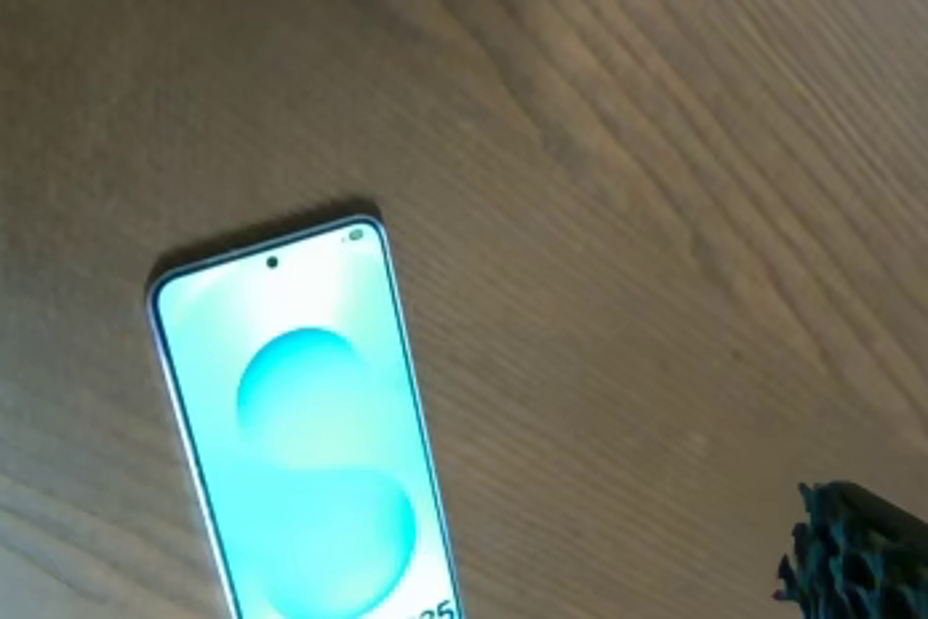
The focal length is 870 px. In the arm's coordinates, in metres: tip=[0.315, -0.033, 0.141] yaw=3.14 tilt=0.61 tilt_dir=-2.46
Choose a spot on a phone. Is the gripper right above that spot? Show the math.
Phone: pixel (281, 340)
Where the gripper would land: (103, 307)
Offset right in the picture: about 0.047 m
Offset up in the picture: about -0.012 m
Picture right, in the arm's axes = (cos(yaw), sin(yaw)) = (cos(3.14), sin(3.14)) = (-1.000, 0.002)
Picture up, in the arm's axes = (-sin(yaw), cos(yaw)) = (-0.002, -1.000)
Move = offset right * picture right + offset up * picture up = 0.047 * (-1.000, 0.002) + (-0.012) * (-0.002, -1.000) = (-0.047, 0.012) m
Goal = tip + move = (0.315, -0.033) + (-0.047, 0.012) = (0.268, -0.021) m
Length of the move = sqrt((-0.047)^2 + 0.012^2) = 0.049 m
Lined up (within 0.02 m)? 0.049 >= 0.02, so no
